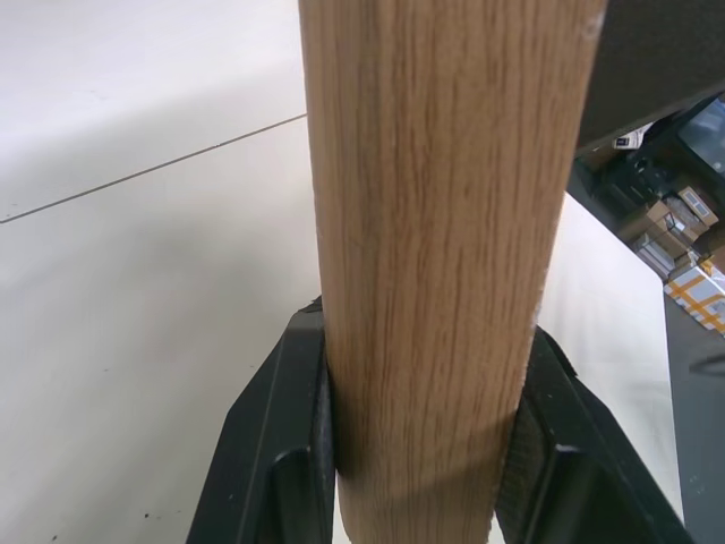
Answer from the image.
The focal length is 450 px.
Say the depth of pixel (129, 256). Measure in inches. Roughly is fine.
8
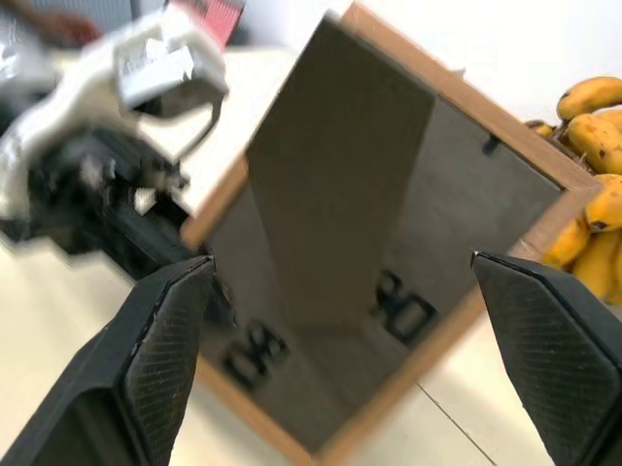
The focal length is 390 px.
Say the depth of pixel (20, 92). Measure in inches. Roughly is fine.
7
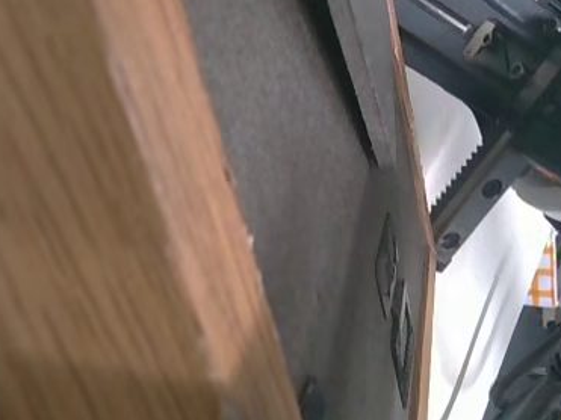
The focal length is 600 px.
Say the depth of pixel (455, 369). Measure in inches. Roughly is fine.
10
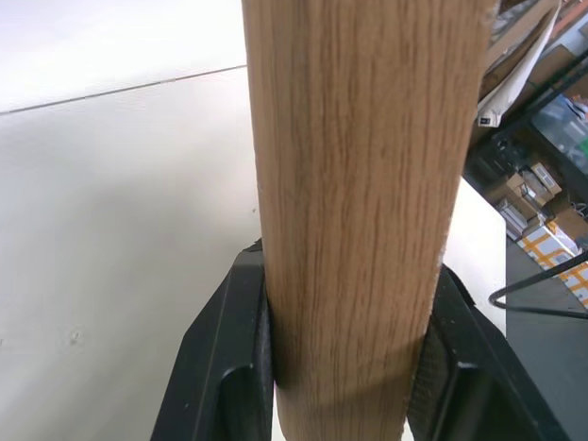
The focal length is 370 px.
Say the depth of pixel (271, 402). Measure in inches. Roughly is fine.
3
